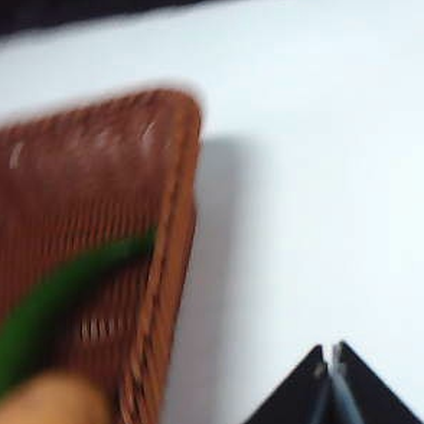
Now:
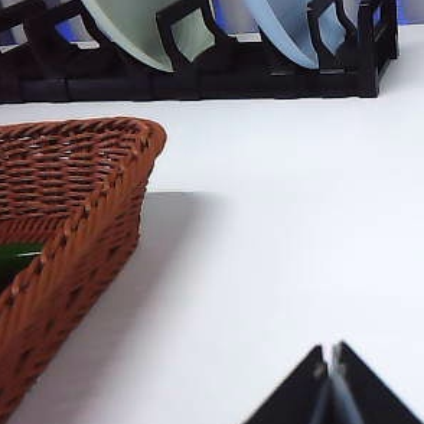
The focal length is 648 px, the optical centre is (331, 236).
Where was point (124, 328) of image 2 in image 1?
[221, 305]
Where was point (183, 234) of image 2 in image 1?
[237, 188]
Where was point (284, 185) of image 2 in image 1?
[316, 109]
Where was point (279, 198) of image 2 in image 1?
[315, 127]
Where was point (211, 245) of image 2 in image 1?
[268, 197]
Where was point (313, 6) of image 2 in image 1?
out of view
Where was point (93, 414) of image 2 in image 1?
[228, 398]
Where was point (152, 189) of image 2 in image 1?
hidden
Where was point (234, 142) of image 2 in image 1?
[246, 59]
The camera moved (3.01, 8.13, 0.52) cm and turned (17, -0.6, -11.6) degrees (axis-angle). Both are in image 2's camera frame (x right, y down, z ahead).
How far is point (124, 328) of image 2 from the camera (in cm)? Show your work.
Same point in image 1: (221, 305)
Lens distortion: small
Corrected for the turn = (221, 305) rotated by (-17, 0.6, 11.6) degrees = (187, 485)
Disparity in y = 485 - 328 = 157 px
Pixels from centre = 485 - 236 = 249 px
Depth = (focal length * move down - pixels from centre * move ahead) / disparity = (648 * 8.13 - 249 * 0.52) / 157 = (5268.24 - 129.48) / 157 = 5138.76 / 157 = 32.7 cm
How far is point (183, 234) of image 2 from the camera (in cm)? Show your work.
Same point in image 1: (237, 188)
Lens distortion: small
Corrected for the turn = (237, 188) rotated by (-17, 0.6, 11.6) degrees = (234, 364)
Disparity in y = 364 - 234 = 130 px
Pixels from centre = 364 - 236 = 128 px
Depth = (focal length * move down - pixels from centre * move ahead) / disparity = (648 * 8.13 - 128 * 0.52) / 130 = (5268.24 - 66.56) / 130 = 5201.68 / 130 = 40.0 cm
